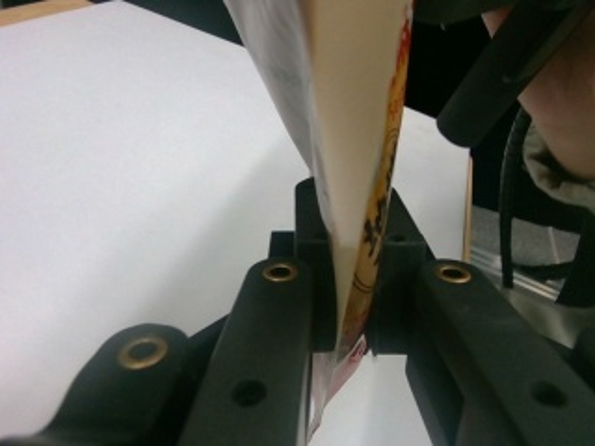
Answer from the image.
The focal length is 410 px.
| the spot at x=367, y=93 depth value (metres) | 0.064 |
| how much farther the spot at x=144, y=23 is than the spot at x=581, y=199 (metres) | 0.289 |
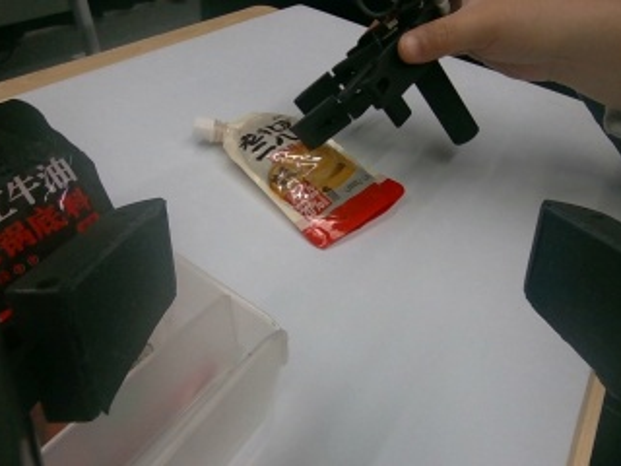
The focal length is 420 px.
| the spot at x=361, y=105 depth value (metres) | 0.290 |
| how much farther the spot at x=99, y=119 is than the spot at x=32, y=296 (metres) | 0.320 |
